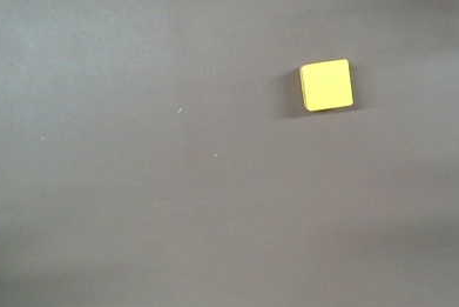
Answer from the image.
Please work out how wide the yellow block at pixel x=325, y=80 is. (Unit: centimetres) 5.2
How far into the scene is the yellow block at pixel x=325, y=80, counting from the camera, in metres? 0.483
